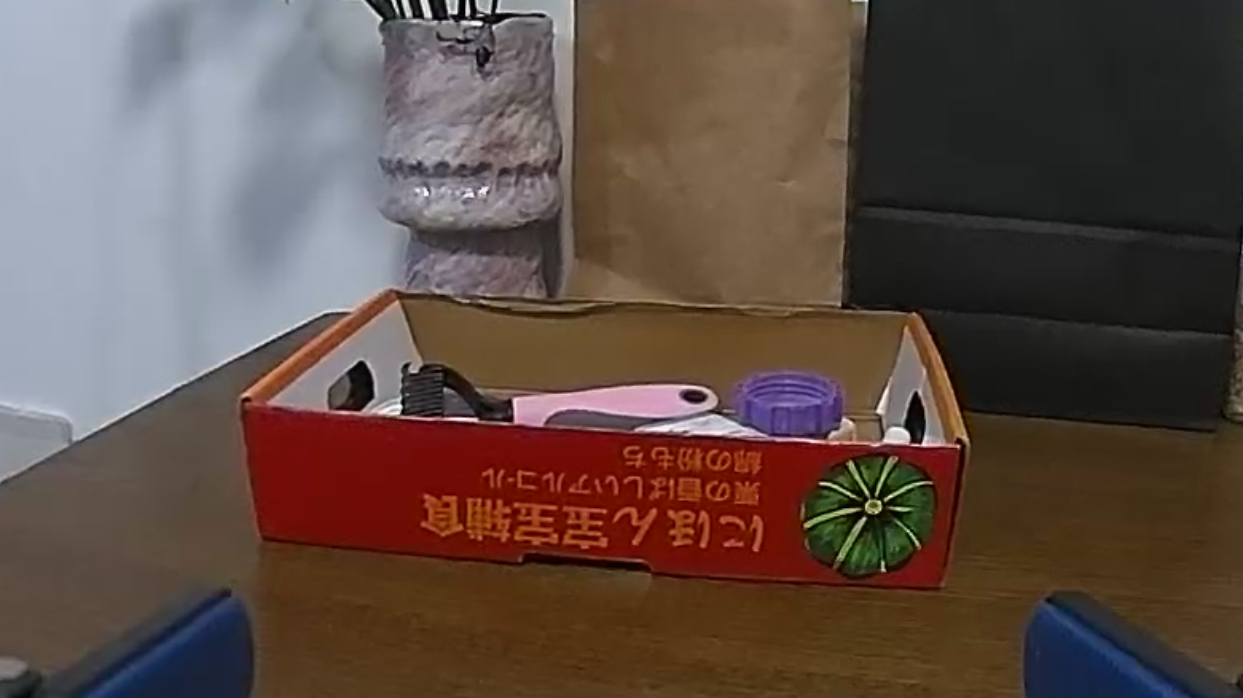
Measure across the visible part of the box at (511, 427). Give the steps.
Physical size ≈ 32.4 cm
Endpoints: (242, 411), (963, 454)
Apparent size = sqrt((963 - 242)^2 + (454 - 411)^2) = 722 px
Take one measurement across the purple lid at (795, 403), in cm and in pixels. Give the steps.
Physical size ≈ 5.6 cm
Endpoints: (730, 399), (843, 406)
Apparent size = sqrt((843 - 730)^2 + (406 - 399)^2) = 113 px
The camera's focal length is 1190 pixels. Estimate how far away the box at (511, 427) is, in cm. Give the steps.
Distance from the camera = focal length * physical size / apparent size = 1190 * 32.4 / 722 = 53.4 cm
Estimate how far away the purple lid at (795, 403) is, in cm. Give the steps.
Distance from the camera = focal length * physical size / apparent size = 1190 * 5.6 / 113 = 59.0 cm
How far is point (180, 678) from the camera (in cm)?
10.5
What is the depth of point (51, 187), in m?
1.063
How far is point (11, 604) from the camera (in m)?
0.469
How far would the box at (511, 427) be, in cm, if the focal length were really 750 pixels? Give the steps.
Distance from the camera = focal length * physical size / apparent size = 750 * 32.4 / 722 = 33.7 cm
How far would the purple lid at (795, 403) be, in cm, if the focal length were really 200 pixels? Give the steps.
Distance from the camera = focal length * physical size / apparent size = 200 * 5.6 / 113 = 9.9 cm
